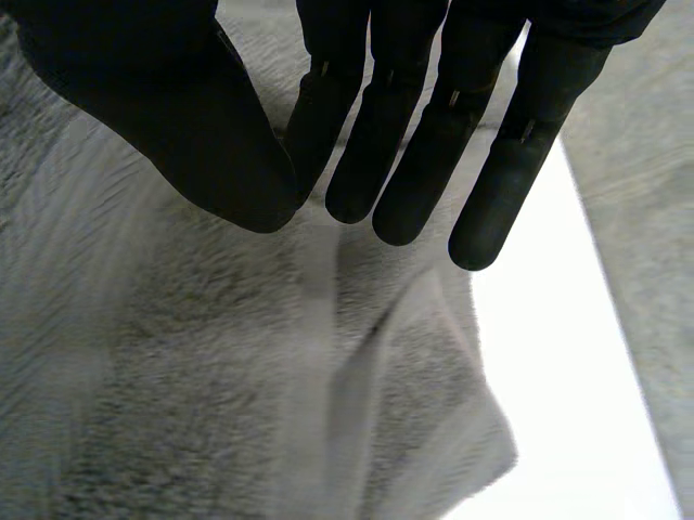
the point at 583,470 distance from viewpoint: 31.4 cm
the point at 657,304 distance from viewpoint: 49.3 cm
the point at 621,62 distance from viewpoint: 56.5 cm
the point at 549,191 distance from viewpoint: 47.7 cm
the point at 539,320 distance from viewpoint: 34.2 cm
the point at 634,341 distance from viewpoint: 50.3 cm
